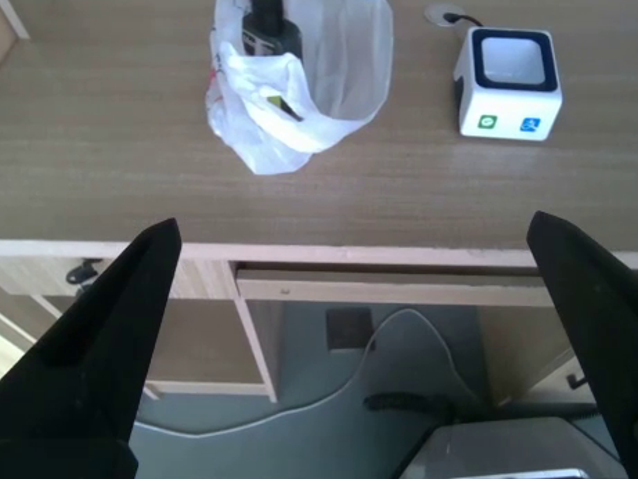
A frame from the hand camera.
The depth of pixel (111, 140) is 19.6 inches.
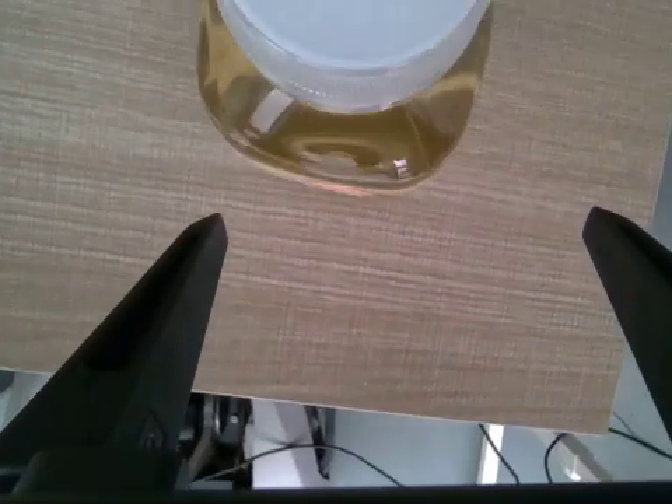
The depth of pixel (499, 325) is 9.9 inches.
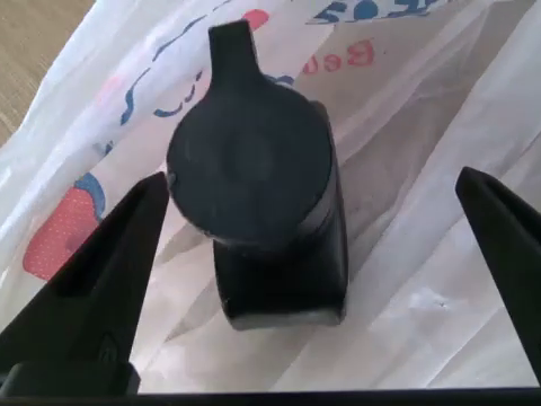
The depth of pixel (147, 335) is 7.1 inches.
